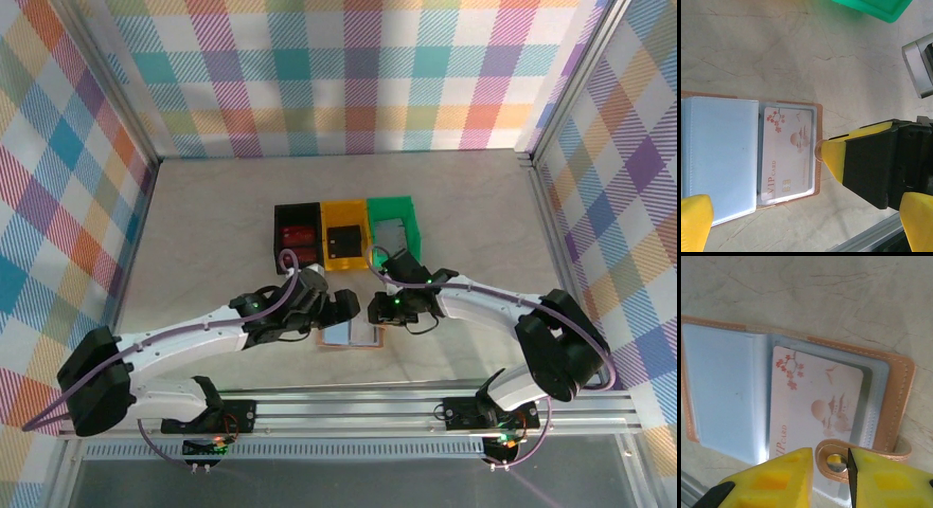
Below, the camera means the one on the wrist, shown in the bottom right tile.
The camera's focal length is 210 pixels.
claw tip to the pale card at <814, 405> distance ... 0.03 m
